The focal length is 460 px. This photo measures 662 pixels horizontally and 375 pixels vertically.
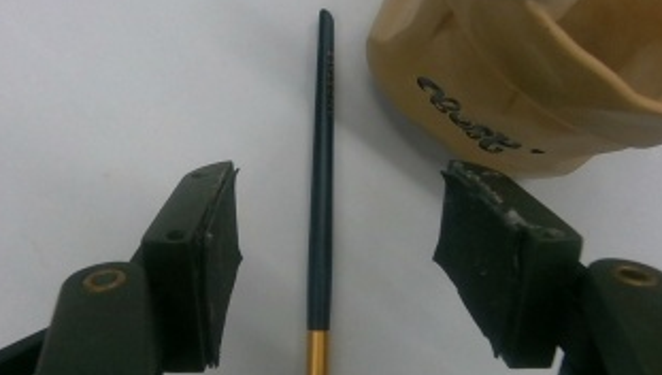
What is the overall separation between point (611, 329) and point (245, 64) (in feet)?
0.440

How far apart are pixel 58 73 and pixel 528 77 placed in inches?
5.71

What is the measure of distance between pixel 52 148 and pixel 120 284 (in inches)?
4.14

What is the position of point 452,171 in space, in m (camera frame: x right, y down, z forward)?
(0.026, -0.003, 0.103)

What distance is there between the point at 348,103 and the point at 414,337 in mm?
84

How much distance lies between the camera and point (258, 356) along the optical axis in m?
0.150

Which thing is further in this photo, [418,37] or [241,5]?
[241,5]

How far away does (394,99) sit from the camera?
0.501ft

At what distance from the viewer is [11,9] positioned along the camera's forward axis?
6.09 inches

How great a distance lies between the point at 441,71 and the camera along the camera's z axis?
12.4 cm

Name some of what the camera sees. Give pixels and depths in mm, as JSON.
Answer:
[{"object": "tan holder cup", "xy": [582, 60], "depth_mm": 93}, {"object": "thinner dark brush", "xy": [320, 233], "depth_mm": 155}]

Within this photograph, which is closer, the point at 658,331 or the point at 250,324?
the point at 658,331

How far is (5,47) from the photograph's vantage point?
153mm

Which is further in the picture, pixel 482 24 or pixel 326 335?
pixel 326 335

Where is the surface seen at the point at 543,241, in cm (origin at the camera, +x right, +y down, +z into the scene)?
(3.4, 0.9, 7.5)

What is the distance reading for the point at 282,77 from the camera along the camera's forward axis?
0.163m

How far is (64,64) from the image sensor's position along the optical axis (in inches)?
6.08

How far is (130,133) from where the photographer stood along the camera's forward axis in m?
0.154
